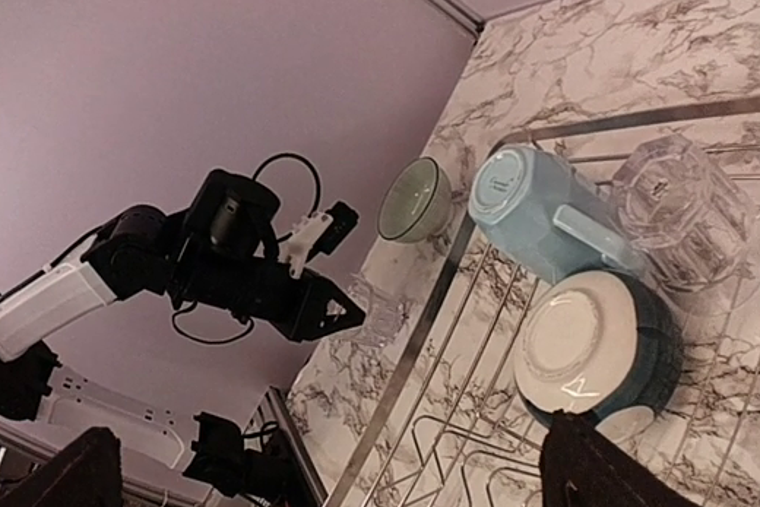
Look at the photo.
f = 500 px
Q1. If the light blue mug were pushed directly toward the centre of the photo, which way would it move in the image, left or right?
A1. left

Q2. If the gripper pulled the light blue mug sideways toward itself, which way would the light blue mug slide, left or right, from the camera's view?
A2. left

